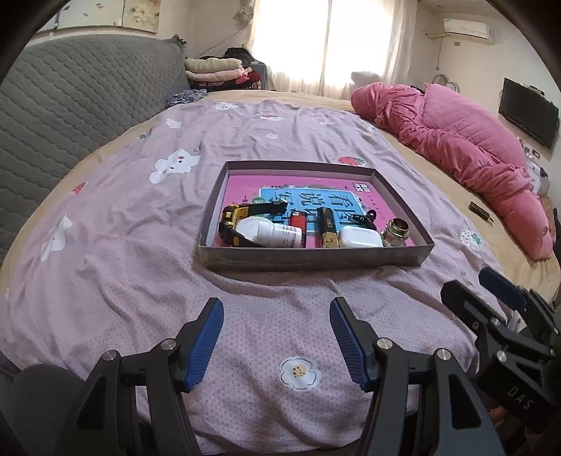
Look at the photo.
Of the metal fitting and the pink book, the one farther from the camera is the pink book.
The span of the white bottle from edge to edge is 2.5 cm.
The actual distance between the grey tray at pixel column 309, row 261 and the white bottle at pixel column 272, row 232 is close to 5.2 cm.
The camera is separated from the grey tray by 23.6 cm.
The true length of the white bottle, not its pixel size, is 4.8 cm.
